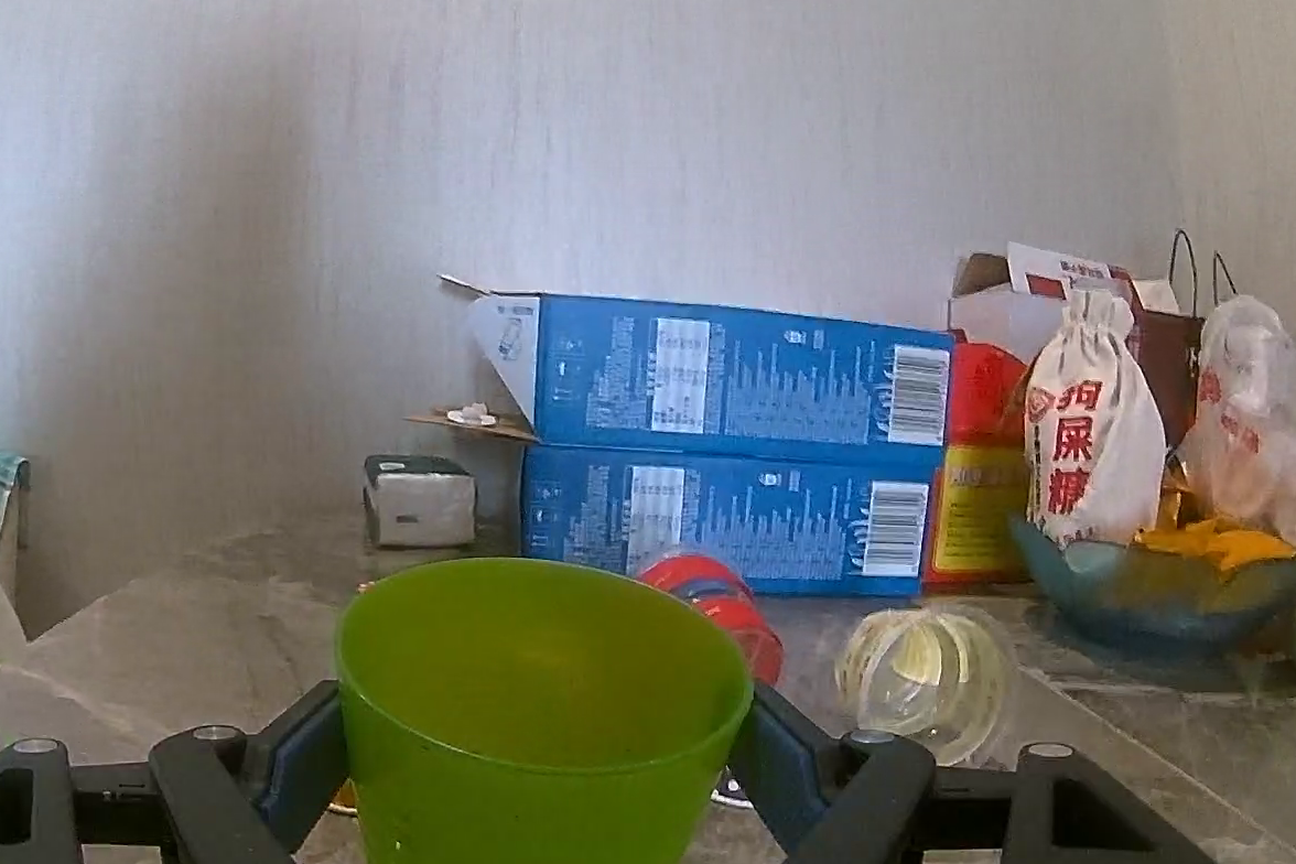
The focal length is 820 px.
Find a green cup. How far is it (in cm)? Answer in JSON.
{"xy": [541, 722], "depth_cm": 16.5}
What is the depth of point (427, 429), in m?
0.831
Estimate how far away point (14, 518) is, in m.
0.770
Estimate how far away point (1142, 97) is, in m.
0.790
